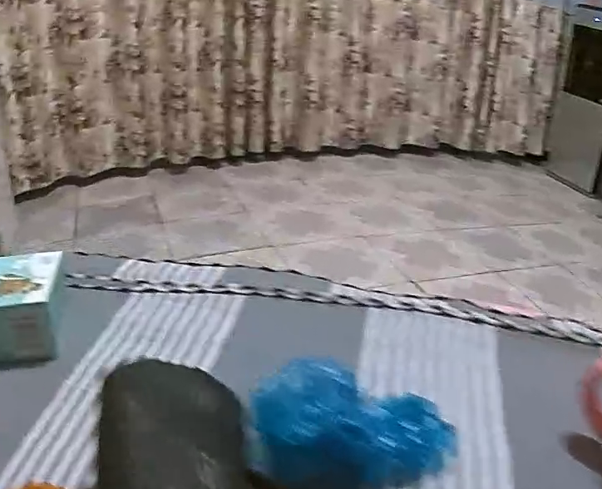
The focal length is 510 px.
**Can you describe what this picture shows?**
A grey and white striped cloth holds a few items, with a tiled floor and a long patterned curtain behind it.

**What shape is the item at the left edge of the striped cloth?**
Box-shaped, with flat sides

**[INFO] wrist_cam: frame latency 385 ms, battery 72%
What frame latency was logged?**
385 ms

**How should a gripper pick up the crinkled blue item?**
Pinch it gently near the middle, since it looks soft and light and could shift or squash.

**Measure the spot at x=476, y=72 to the spot at x=454, y=286, straight line. Give it in centimetres.**
161 centimeters

**depth of the crumpled blue bag located at x=344, y=432
Give it in centimetres.**
21 centimeters

**Based on this photo, what's the distance between the crumpled blue bag located at x=344, y=432 and the spot at x=597, y=102 (centimetres)?**
275 centimeters

**How far off is the spot at x=407, y=180 from whoever took this picture (centimetres)?**
227 centimeters

